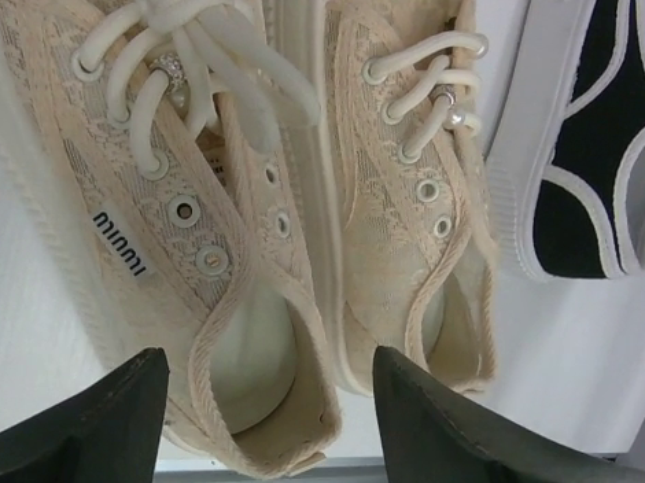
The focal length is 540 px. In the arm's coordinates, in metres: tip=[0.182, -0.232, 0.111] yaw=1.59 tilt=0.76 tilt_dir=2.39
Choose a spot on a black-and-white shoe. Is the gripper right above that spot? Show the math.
Black-and-white shoe: at (590, 158)
Going straight down, the gripper lands at: (140, 267)
Error right in the picture ≈ 0.222 m
Error up in the picture ≈ 0.036 m
Picture right, in the arm's axes = (cos(yaw), sin(yaw)) = (cos(1.59), sin(1.59)) = (-0.019, 1.000)
Picture up, in the arm's axes = (-sin(yaw), cos(yaw)) = (-1.000, -0.019)
Move = error right * picture right + error up * picture up = 0.222 * (-0.019, 1.000) + 0.036 * (-1.000, -0.019) = (-0.040, 0.221) m
Target = tip + move = (0.182, -0.232) + (-0.040, 0.221) = (0.142, -0.011) m
Length of the move = sqrt((-0.040)^2 + 0.221^2) = 0.225 m
Lined up (within 0.02 m)? 0.225 >= 0.02, so no
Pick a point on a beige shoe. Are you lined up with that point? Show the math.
Beige shoe: at (389, 174)
Going straight down, the gripper lands at: (140, 267)
Error right in the picture ≈ 0.075 m
Error up in the picture ≈ 0.041 m
Picture right, in the arm's axes = (cos(yaw), sin(yaw)) = (cos(1.59), sin(1.59)) = (-0.019, 1.000)
Picture up, in the arm's axes = (-sin(yaw), cos(yaw)) = (-1.000, -0.019)
Move = error right * picture right + error up * picture up = 0.075 * (-0.019, 1.000) + 0.041 * (-1.000, -0.019) = (-0.042, 0.074) m
Target = tip + move = (0.182, -0.232) + (-0.042, 0.074) = (0.140, -0.158) m
Length of the move = sqrt((-0.042)^2 + 0.074^2) = 0.085 m
Lined up (within 0.02 m)? 0.085 >= 0.02, so no
